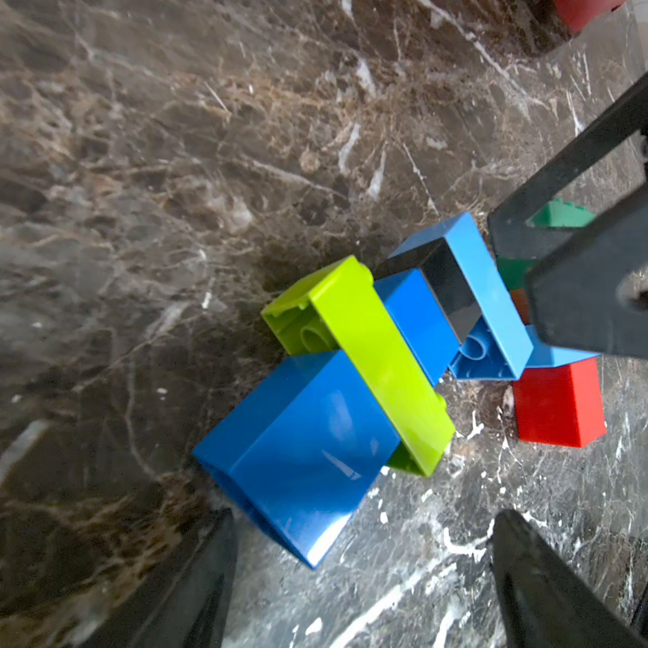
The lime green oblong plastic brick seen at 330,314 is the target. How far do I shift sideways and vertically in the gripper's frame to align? Move the gripper 0.8 centimetres left and 4.7 centimetres up.
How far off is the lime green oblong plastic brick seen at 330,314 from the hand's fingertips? Around 5.3 centimetres, I'd say.
